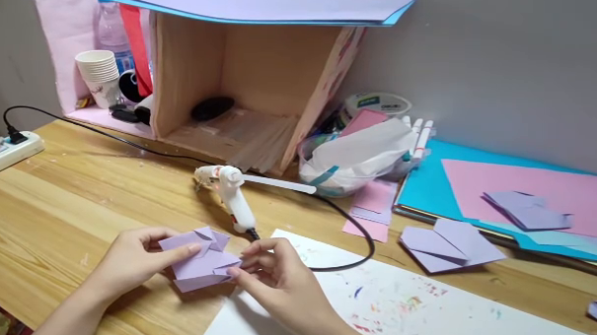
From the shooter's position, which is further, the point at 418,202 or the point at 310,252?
the point at 418,202

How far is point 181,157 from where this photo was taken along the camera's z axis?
48.3 centimetres

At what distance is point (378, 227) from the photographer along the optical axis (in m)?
0.437

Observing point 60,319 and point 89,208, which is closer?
point 60,319

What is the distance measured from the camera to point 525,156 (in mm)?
588

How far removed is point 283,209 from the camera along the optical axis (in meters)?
0.432

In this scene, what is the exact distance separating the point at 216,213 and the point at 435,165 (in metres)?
0.330

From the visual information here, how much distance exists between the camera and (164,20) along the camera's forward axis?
15.55 inches

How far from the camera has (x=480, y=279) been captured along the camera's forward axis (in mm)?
411

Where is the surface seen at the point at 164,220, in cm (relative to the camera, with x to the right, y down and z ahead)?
(-16.3, 8.7, 36.3)

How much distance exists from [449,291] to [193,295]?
0.264 metres

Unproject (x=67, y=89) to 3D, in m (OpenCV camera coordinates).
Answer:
(-0.413, -0.204, 0.505)

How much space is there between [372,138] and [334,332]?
0.297m

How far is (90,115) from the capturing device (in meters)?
0.533

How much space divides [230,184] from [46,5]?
461mm

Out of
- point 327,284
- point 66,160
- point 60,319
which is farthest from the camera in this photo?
point 66,160

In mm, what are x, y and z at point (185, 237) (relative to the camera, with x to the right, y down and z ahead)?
(-108, 93, 294)

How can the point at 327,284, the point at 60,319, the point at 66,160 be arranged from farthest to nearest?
the point at 66,160, the point at 327,284, the point at 60,319

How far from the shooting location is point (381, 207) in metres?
0.474

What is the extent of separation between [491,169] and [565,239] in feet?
0.465

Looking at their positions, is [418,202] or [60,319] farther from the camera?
[418,202]

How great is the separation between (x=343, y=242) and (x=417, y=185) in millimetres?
167

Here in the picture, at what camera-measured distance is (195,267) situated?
28.7 centimetres
